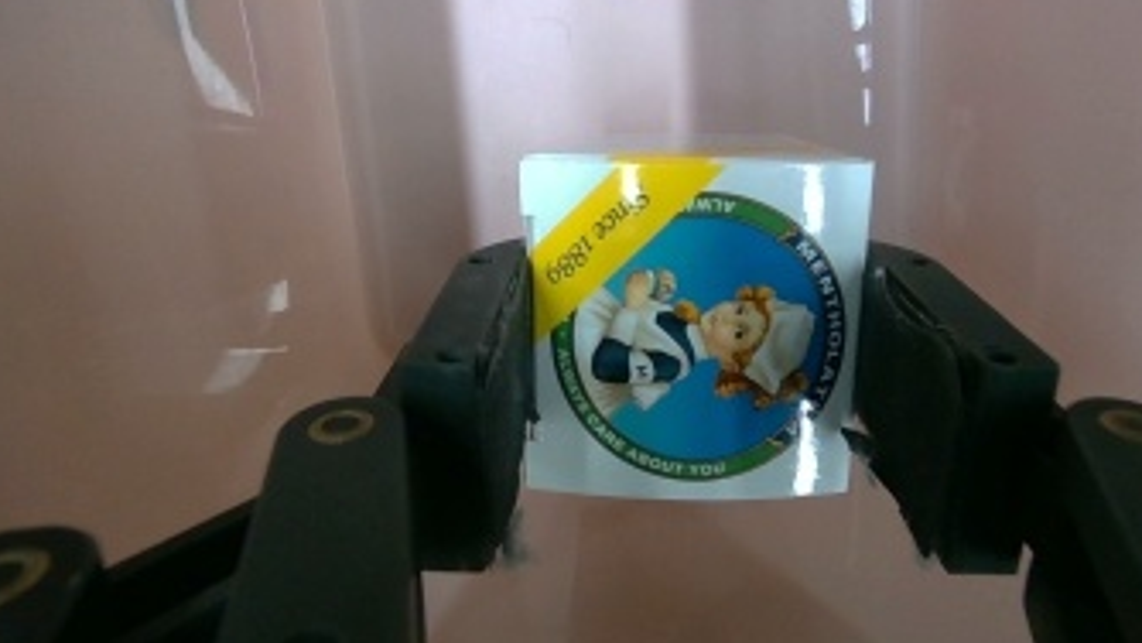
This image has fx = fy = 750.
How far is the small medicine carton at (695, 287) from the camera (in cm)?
9.5
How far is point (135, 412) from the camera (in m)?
0.193
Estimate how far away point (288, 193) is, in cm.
18.3
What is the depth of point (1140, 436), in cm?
6.6
